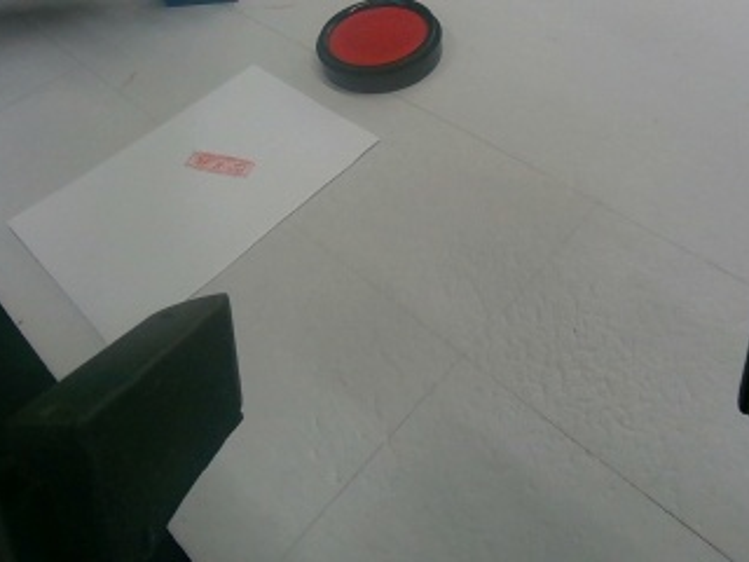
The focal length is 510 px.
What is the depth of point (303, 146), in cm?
25.4
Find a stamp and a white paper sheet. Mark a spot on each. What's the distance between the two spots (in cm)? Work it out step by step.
Stamp: at (223, 165), depth: about 25.0 cm
White paper sheet: at (141, 230), depth: about 23.2 cm
Offset across the image: about 4.5 cm
Depth offset = 25.0 - 23.2 = 1.8 cm
Straight-line distance = sqrt(offset across the image^2 + depth offset^2) = sqrt(4.5^2 + 1.8^2) = 4.8 cm
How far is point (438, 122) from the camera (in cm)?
25.5
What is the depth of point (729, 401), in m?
0.172
